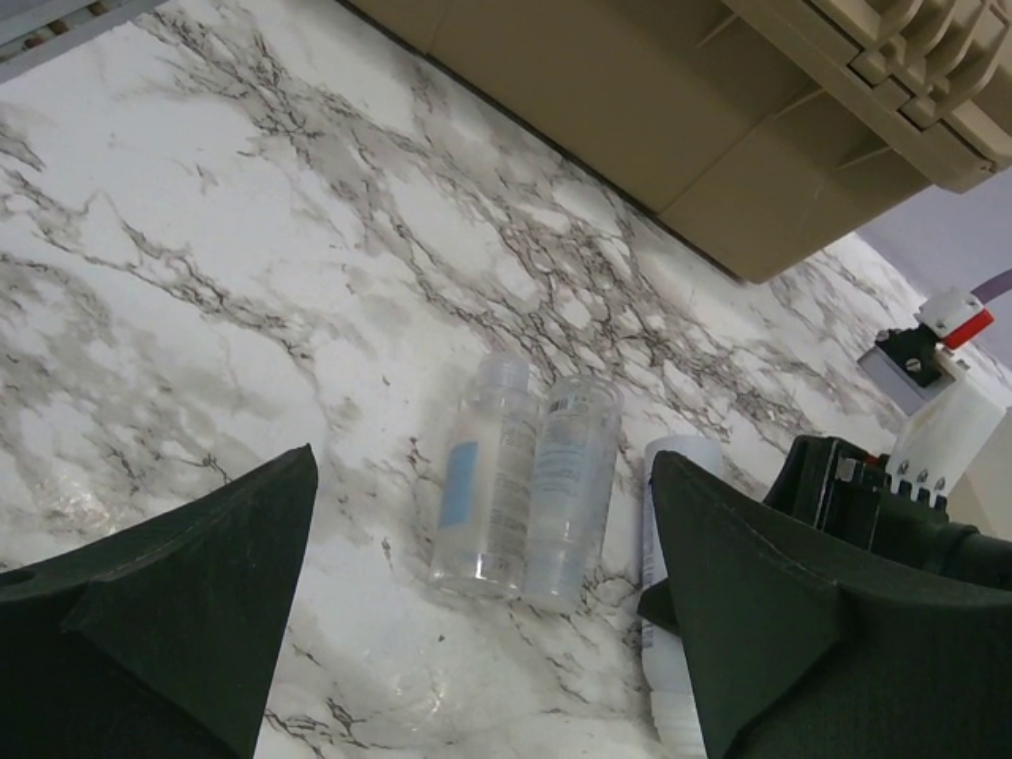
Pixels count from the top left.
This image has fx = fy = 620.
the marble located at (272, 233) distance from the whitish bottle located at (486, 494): 17 cm
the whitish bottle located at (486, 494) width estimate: 4 cm
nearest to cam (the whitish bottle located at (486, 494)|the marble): the whitish bottle
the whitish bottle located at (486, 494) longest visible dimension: 12 cm
